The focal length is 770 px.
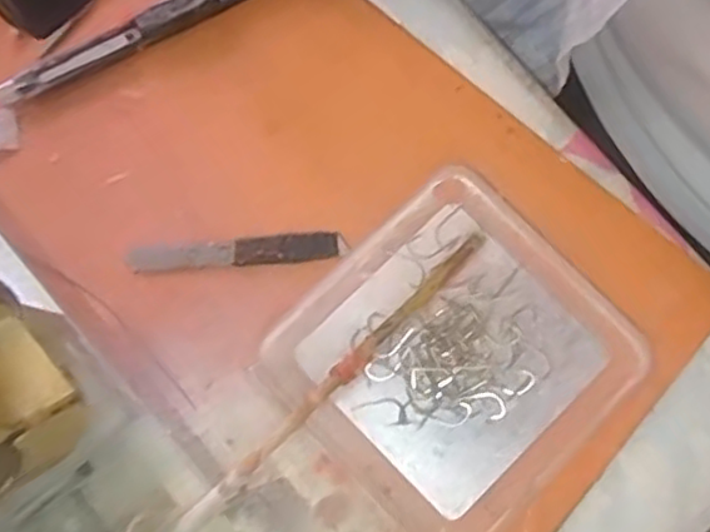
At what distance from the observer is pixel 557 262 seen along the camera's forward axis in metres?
0.29

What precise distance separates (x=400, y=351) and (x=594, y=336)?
73 mm

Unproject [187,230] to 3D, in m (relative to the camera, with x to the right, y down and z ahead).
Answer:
(-0.062, -0.013, 0.300)

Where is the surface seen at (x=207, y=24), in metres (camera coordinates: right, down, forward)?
(-0.057, -0.095, 0.311)

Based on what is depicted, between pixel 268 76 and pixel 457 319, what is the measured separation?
12.0 centimetres

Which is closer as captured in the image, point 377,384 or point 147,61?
point 377,384

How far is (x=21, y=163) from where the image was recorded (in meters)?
0.31

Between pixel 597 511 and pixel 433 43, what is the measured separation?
0.19 m

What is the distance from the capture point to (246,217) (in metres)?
0.30

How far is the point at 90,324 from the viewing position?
296 mm

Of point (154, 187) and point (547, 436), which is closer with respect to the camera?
point (547, 436)

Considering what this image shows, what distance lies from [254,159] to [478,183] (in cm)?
8.7

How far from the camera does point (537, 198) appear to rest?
0.949 feet

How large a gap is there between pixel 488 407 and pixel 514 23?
171 mm

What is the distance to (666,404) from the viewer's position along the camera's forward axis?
0.28 meters

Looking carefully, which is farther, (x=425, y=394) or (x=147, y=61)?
(x=147, y=61)

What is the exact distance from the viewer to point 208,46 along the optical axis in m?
0.31

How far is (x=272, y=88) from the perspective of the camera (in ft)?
1.01

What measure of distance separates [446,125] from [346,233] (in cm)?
5.7

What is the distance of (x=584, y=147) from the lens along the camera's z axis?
29.7 centimetres

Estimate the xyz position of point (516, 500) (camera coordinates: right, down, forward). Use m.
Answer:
(0.058, 0.084, 0.272)
